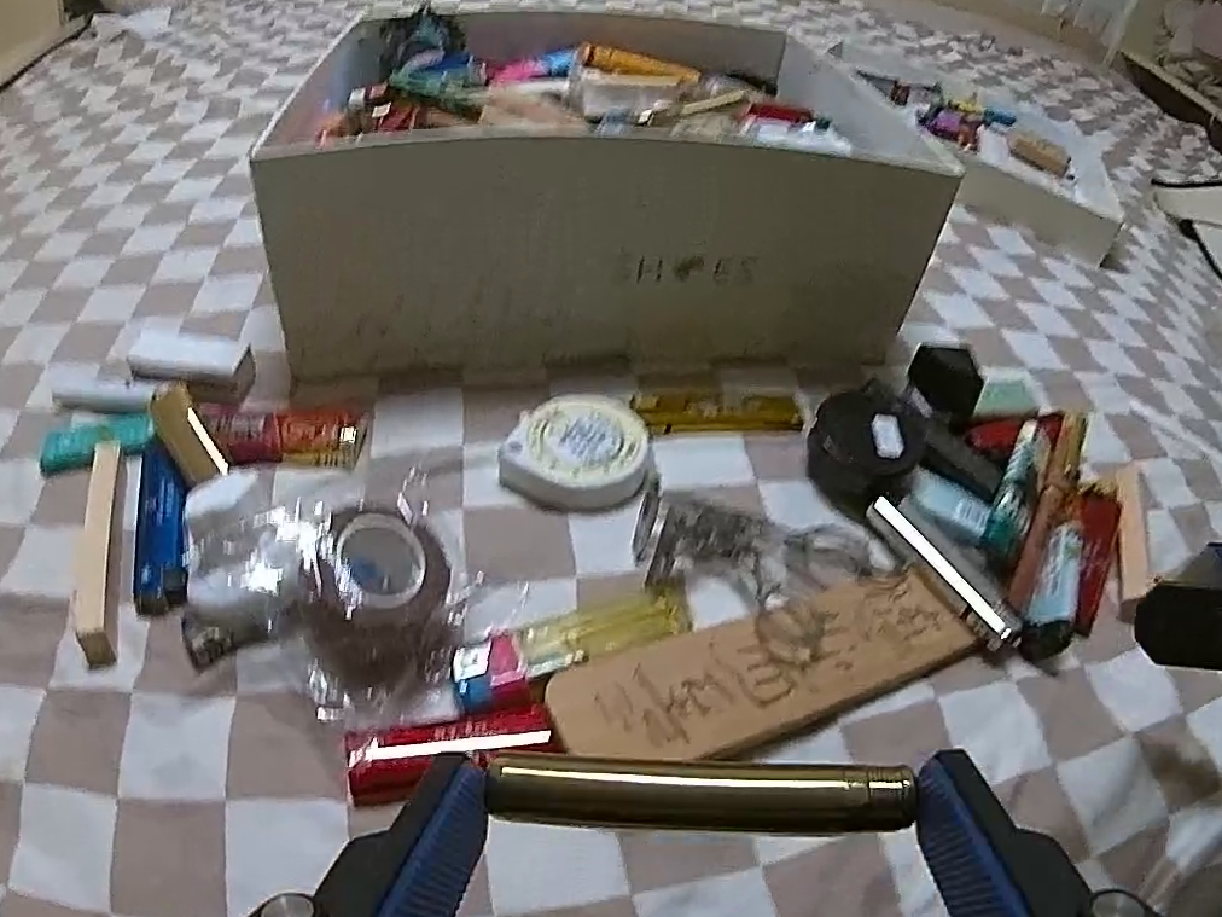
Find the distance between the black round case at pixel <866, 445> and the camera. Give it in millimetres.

297 millimetres

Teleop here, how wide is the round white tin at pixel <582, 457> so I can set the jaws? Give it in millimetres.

59 millimetres

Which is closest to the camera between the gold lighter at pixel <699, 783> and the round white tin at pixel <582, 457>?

the gold lighter

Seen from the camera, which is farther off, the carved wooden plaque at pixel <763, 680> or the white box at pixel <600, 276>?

the white box

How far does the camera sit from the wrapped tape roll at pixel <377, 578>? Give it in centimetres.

20.9 centimetres

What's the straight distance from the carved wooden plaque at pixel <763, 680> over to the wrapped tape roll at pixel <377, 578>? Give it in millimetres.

125 millimetres

